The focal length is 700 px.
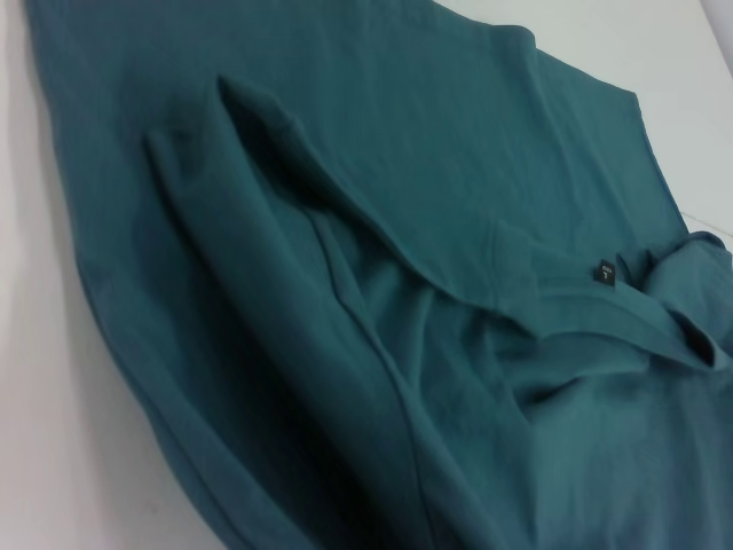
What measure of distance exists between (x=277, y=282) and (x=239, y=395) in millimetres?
45

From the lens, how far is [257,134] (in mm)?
313

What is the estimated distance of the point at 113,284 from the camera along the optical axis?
238mm

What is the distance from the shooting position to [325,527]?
0.856 feet

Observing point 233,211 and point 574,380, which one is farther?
point 574,380

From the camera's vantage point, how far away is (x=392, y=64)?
16.14 inches

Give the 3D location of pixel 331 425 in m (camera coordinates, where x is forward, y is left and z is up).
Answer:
(0.266, 0.011, -0.056)

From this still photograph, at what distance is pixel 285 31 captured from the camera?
1.171 ft

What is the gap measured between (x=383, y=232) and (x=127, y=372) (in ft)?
0.476

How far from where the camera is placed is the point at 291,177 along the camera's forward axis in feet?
1.041

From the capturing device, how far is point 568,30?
24.31 inches

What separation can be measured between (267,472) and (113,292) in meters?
0.083

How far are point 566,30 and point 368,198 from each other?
0.370m

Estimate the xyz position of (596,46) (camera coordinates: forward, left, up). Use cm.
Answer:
(64.5, -21.7, 21.4)

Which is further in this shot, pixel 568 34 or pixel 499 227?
pixel 568 34

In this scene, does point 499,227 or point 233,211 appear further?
point 499,227

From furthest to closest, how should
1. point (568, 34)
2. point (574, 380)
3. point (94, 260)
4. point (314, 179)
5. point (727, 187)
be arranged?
point (727, 187) > point (568, 34) > point (574, 380) > point (314, 179) > point (94, 260)

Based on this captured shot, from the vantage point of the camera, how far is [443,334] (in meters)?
0.341

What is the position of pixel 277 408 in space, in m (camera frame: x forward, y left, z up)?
(0.264, 0.031, -0.049)

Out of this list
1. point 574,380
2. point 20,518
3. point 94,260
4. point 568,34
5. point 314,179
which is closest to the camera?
point 20,518

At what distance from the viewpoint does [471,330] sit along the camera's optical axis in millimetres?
358

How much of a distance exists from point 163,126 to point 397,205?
0.419 feet

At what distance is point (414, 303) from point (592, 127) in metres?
0.304
